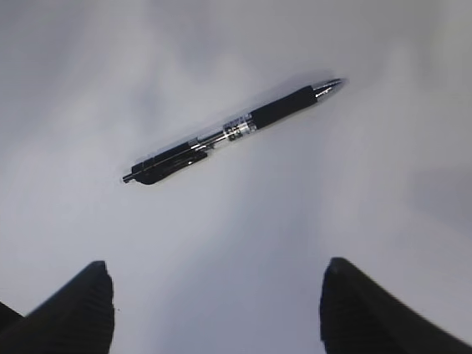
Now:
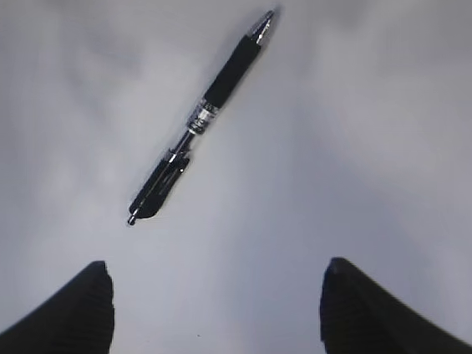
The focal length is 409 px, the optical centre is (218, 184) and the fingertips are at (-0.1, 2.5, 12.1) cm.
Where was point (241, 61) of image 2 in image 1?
[296, 102]
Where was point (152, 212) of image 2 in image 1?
[149, 182]
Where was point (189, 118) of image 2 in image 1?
[228, 122]
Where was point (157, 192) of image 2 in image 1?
[163, 167]
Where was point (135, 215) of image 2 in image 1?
[134, 176]
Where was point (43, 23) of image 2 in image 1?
out of view
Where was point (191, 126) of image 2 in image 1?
[227, 130]
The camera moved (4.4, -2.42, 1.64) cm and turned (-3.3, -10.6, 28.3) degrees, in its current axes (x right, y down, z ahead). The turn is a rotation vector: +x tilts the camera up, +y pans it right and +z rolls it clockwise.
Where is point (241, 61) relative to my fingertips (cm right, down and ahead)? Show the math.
Same point in image 1: (296, 102)
Lens distortion: small
Corrected for the turn = (296, 102) rotated by (3.3, 10.6, -28.3) degrees = (319, 26)
Disparity in x = 319 - 241 = 78 px
Pixels from centre = 319 - 218 = 101 px
Depth = (focal length * move right - pixels from centre * move ahead) / disparity = (409 * 4.4 - 101 * 1.64) / 78 = (1799.6 - 165.64) / 78 = 1633.96 / 78 = 20.9 cm
Right of the camera = (x - centre x) * depth / focal length = (241 - 218) * 20.9 / 409 = 1.2 cm
Down from the camera = (y - centre y) * depth / focal length = (61 - 184) * 20.9 / 409 = -6.3 cm
From the fingertips = (right, down, depth) - fingertips = (1.2, -6.3, 20.9) - (-0.1, 2.5, 12.1) = (1.3, -8.8, 8.8) cm
Between the fingers? no
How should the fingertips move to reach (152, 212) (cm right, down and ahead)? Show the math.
Same point in image 1: (149, 182)
Lens distortion: small
Corrected for the turn = (149, 182) rotated by (3.3, 10.6, -28.3) degrees = (224, 174)
Disparity in x = 224 - 152 = 72 px
Pixels from centre = 224 - 218 = 6 px
Depth = (focal length * move right - pixels from centre * move ahead) / disparity = (409 * 4.4 - 6 * 1.64) / 72 = (1799.6 - 9.84) / 72 = 1789.76 / 72 = 24.9 cm
Right of the camera = (x - centre x) * depth / focal length = (152 - 218) * 24.9 / 409 = -4.0 cm
Down from the camera = (y - centre y) * depth / focal length = (212 - 184) * 24.9 / 409 = 1.7 cm
From the fingertips = (right, down, depth) - fingertips = (-4.0, 1.7, 24.9) - (-0.1, 2.5, 12.1) = (-3.9, -0.8, 12.8) cm
Between the fingers? no
